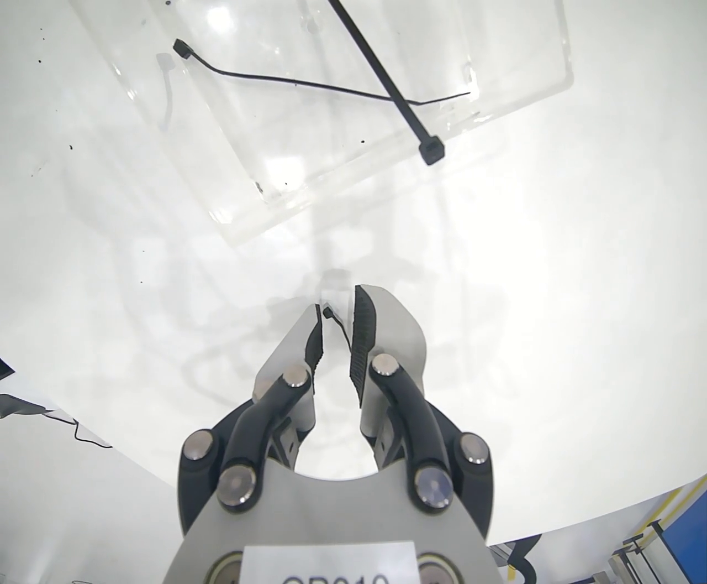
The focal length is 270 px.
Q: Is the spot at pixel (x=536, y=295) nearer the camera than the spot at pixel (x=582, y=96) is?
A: no
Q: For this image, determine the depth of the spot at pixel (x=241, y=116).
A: 9.3 centimetres
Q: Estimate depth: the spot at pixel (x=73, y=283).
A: 12.4 centimetres
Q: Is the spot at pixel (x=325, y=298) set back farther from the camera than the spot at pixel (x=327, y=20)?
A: yes
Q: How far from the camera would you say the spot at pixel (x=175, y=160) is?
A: 9.9 centimetres
